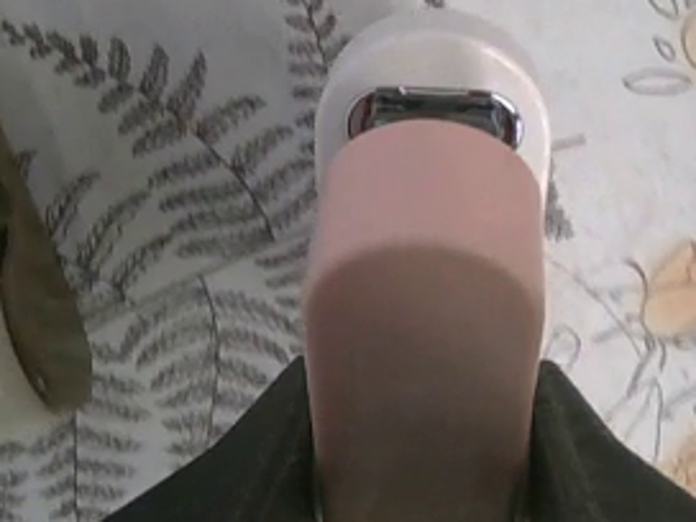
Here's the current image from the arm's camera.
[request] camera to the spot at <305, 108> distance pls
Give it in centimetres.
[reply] The depth is 15.7 centimetres.
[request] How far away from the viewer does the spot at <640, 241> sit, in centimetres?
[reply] Close to 16.6 centimetres.
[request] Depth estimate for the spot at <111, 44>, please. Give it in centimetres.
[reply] That's 15.3 centimetres.
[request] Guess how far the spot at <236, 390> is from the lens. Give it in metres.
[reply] Roughly 0.168 metres.
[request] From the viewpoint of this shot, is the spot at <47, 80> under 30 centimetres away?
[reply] yes
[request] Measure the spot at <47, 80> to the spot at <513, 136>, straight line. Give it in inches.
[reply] Around 3.1 inches.
